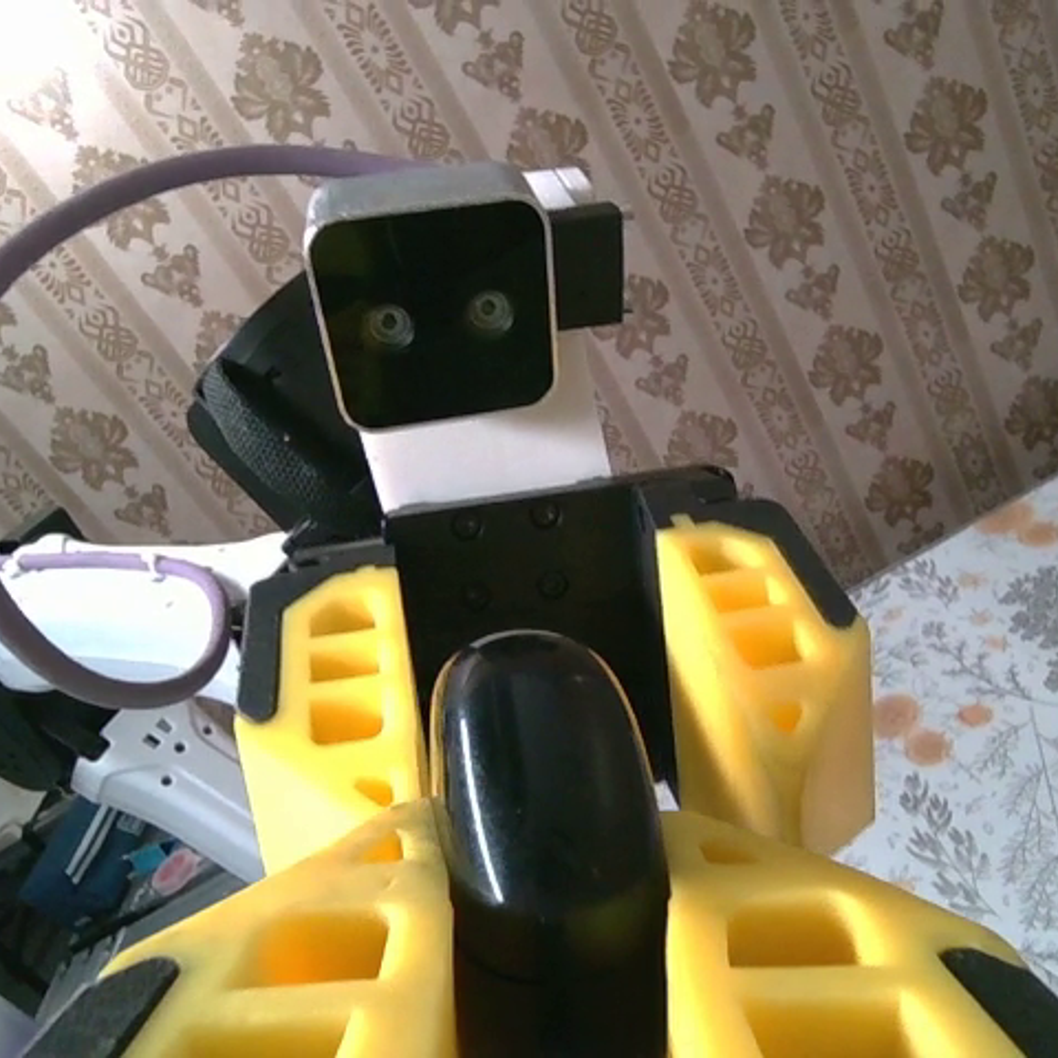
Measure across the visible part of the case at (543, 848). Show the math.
Actual size: about 1.9 cm
Edges: (447, 857), (662, 837)
Size in the image = sqrt((662 - 447)^2 + (857 - 837)^2) = 216 px
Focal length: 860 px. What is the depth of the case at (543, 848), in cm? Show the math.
Depth = focal length * actual size / size in the image = 860 * 1.9 / 216 = 7.6 cm
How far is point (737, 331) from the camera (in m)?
0.712
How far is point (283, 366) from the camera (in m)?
0.241
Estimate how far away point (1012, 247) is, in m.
0.711
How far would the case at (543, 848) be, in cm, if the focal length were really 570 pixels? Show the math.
Depth = focal length * actual size / size in the image = 570 * 1.9 / 216 = 5.0 cm
